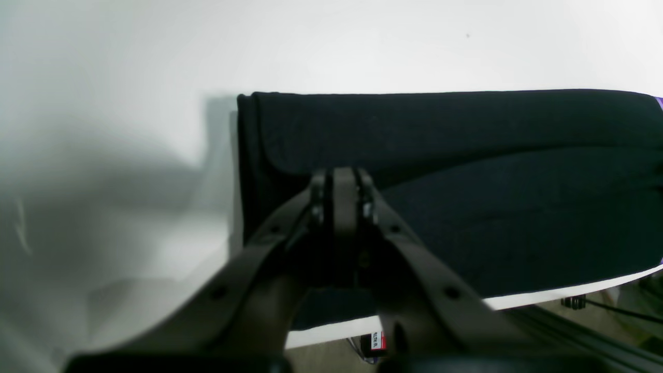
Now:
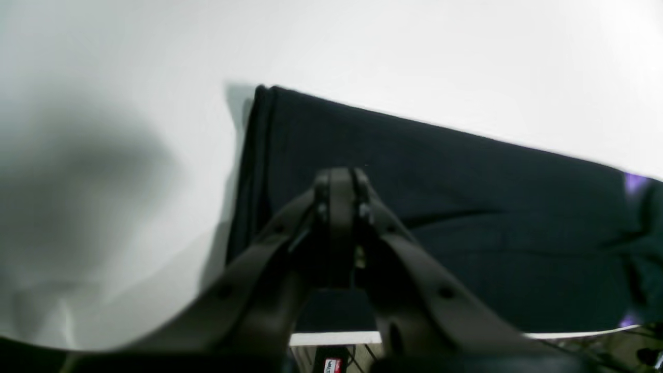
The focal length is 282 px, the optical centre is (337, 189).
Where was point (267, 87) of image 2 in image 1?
[248, 95]
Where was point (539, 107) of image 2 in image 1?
[553, 50]
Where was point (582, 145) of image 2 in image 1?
[610, 82]
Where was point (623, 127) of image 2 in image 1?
[658, 51]
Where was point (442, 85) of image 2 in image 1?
[435, 51]
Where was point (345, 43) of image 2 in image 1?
[320, 30]
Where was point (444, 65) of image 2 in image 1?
[434, 28]
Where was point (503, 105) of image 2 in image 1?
[510, 57]
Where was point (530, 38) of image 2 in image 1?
out of view
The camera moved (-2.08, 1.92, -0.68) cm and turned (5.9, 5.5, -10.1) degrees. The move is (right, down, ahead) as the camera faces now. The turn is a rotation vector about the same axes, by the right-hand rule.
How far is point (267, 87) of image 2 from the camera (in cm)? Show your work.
Same point in image 1: (248, 95)
Lens distortion: small
Without the rotation = (248, 95) rotated by (-5.9, -5.5, 10.1) degrees = (236, 107)
Shift in x = 236 - 267 = -31 px
Pixels from centre = 236 - 337 = -101 px
Depth = (focal length * move right - pixels from centre * move ahead) / shift = (282 * (-2.08) - (-101) * (-0.68)) / (-31) = (-586.56 - 68.68) / (-31) = -655.24 / (-31) = 21.1 cm
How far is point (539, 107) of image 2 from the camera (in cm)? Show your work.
Same point in image 1: (553, 50)
Lens distortion: small
Without the rotation = (553, 50) rotated by (-5.9, -5.5, 10.1) degrees = (522, 125)
Shift in y = 125 - 107 = 18 px
Pixels from centre = 125 - 189 = -64 px
Depth = (focal length * move down - pixels from centre * move ahead) / shift = (282 * 1.92 - (-64) * (-0.68)) / 18 = (541.44 - 43.52) / 18 = 497.92 / 18 = 27.7 cm
